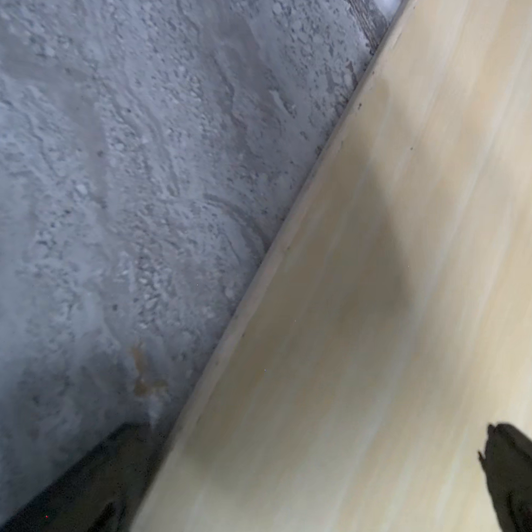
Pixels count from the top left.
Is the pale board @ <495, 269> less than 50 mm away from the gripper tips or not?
no
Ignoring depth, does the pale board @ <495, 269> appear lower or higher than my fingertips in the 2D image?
higher
